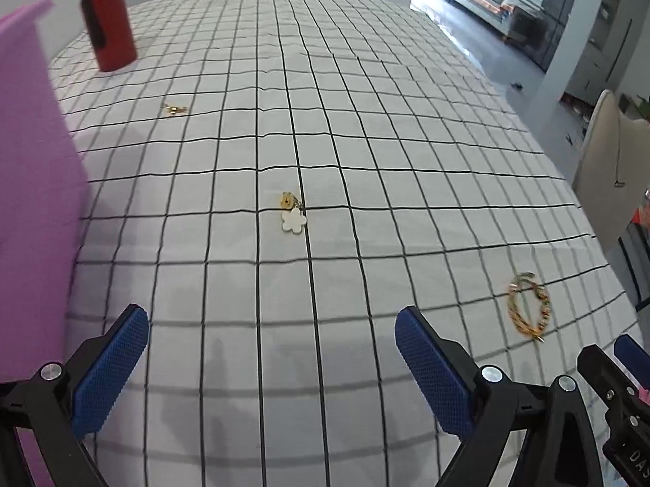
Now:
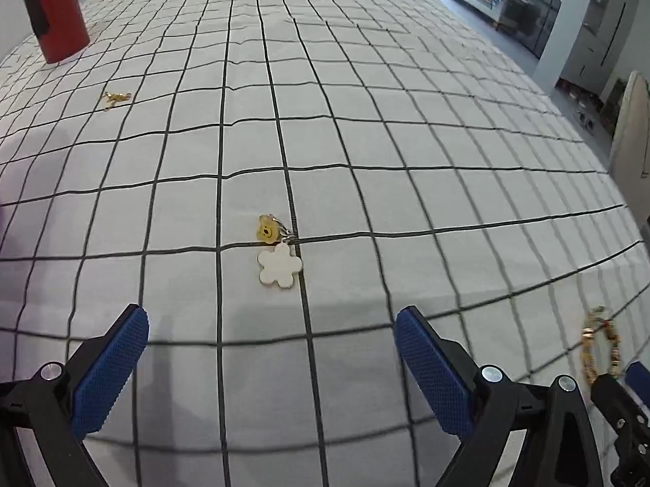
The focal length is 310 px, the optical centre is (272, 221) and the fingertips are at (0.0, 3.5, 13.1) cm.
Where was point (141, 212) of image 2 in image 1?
[206, 189]
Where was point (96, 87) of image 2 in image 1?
[156, 99]
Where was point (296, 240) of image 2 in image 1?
[303, 208]
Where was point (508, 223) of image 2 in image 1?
[449, 207]
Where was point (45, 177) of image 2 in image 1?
[126, 163]
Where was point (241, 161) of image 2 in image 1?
[270, 160]
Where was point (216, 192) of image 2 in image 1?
[255, 179]
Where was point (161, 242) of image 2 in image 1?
[221, 207]
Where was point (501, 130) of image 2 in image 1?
[460, 144]
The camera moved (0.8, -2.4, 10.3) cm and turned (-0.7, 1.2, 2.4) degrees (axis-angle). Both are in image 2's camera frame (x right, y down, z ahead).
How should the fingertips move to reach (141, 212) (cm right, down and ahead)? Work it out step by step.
Same point in image 1: (206, 189)
Lens distortion: too large to triangulate
Estimated depth ≈ 16.0 cm
Right of the camera ≈ -7.3 cm
Down from the camera ≈ -0.5 cm
Offset = (right, down, depth) - fingertips = (-7.3, -0.5, 16.0) - (0.0, 3.5, 13.1) = (-7.3, -4.0, 2.9) cm
Between the fingers? no
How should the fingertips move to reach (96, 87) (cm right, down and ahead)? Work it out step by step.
Same point in image 1: (156, 99)
Lens distortion: too large to triangulate
Estimated depth ≈ 24.2 cm
Right of the camera ≈ -16.9 cm
Down from the camera ≈ -12.9 cm
Offset = (right, down, depth) - fingertips = (-16.9, -12.9, 24.2) - (0.0, 3.5, 13.1) = (-16.9, -16.4, 11.1) cm
Between the fingers? no
